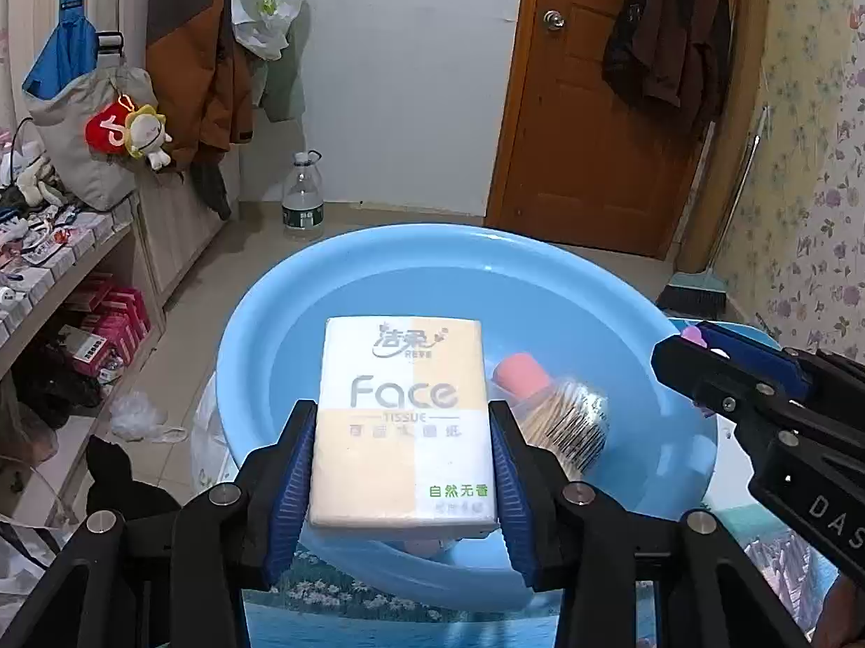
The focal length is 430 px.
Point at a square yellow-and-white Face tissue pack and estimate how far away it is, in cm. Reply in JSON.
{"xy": [401, 443], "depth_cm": 10.1}
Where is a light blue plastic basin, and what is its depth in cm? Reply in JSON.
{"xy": [537, 298], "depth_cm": 29.9}
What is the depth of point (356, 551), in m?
0.115
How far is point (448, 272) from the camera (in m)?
0.306
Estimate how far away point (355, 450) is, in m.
0.100
